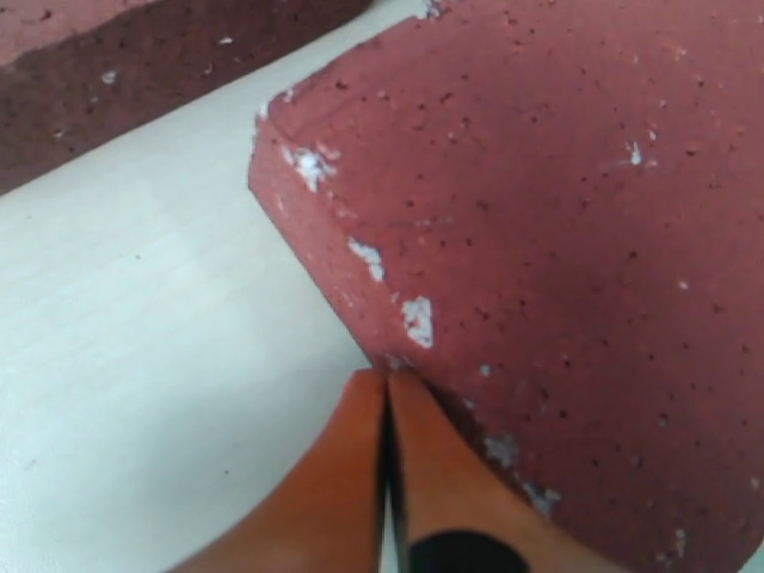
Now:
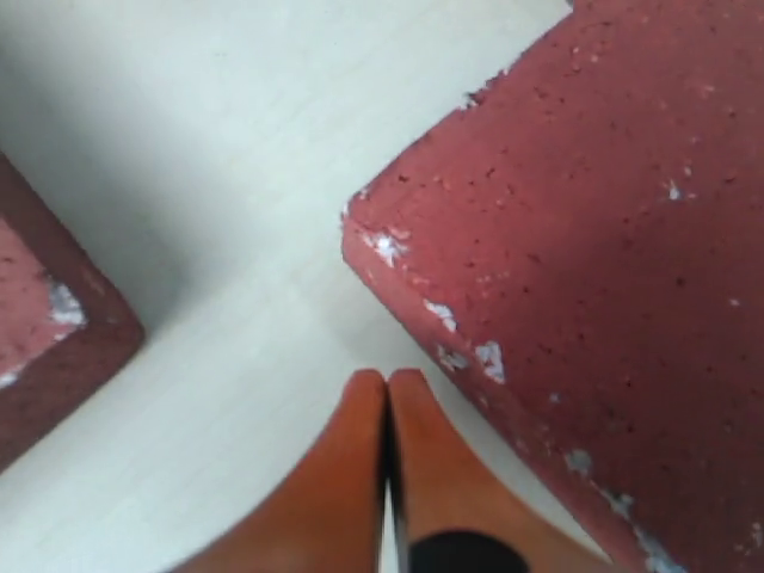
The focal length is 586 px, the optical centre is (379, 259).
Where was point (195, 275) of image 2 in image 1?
out of view
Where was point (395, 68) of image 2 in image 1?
out of view
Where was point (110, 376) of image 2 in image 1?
[339, 20]
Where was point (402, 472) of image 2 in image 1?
on the gripper
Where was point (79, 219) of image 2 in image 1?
out of view
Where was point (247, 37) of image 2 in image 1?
out of view
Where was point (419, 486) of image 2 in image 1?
on the gripper
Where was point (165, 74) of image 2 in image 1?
out of view
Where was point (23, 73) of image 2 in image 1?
out of view
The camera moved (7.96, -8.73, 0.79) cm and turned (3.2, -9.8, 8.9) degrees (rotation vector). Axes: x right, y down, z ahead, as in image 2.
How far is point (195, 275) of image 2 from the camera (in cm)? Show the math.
Same point in image 1: out of view, so can't triangulate
Depth by eye ≈ 17.1 cm
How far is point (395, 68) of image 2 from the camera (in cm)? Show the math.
Same point in image 1: out of view, so can't triangulate
Depth by eye ≈ 19.0 cm
